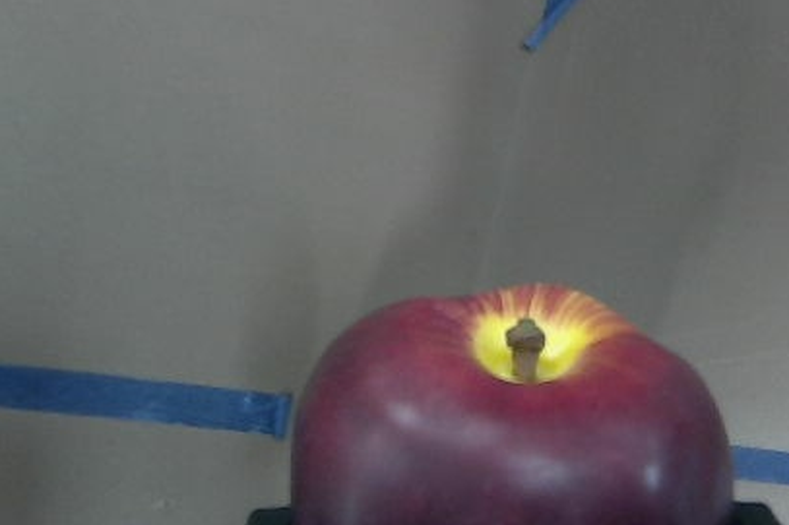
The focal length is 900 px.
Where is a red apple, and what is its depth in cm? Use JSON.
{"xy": [514, 463], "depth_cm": 14.2}
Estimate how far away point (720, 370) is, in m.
0.250
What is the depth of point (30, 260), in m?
0.195
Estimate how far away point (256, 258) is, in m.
0.209
